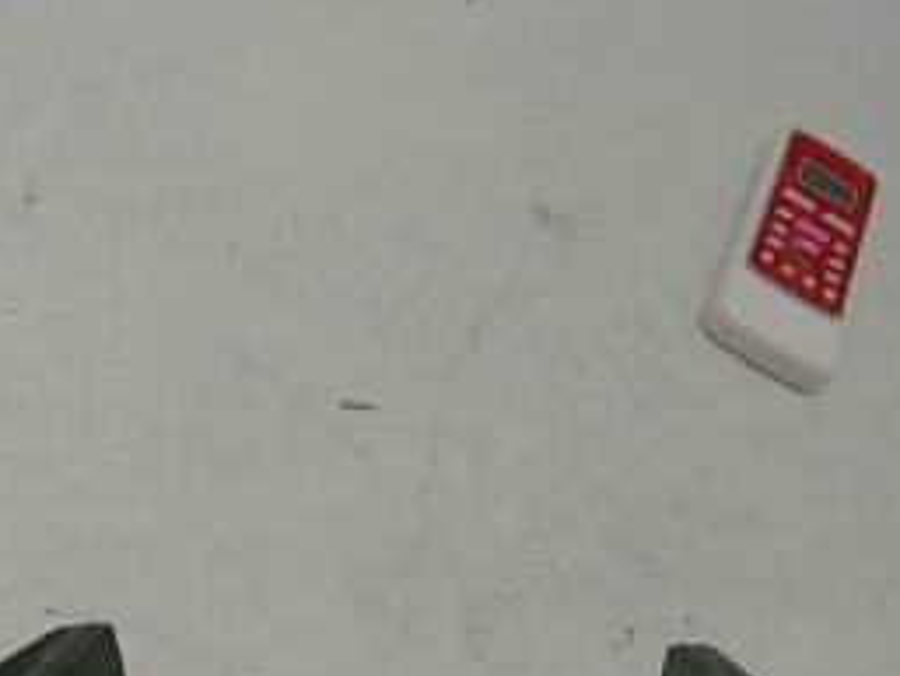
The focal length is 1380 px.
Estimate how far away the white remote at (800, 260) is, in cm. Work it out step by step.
Actual size ≈ 5.2 cm
Endpoints: (732, 232), (852, 281)
Size in the image = √((852 - 732)² + (281 - 232)²) = 130 px
Depth = focal length · actual size / size in the image = 1380 · 5.2 / 130 = 55.2 cm
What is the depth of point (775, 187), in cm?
55.0
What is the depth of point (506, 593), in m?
0.428
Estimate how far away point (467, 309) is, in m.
0.479
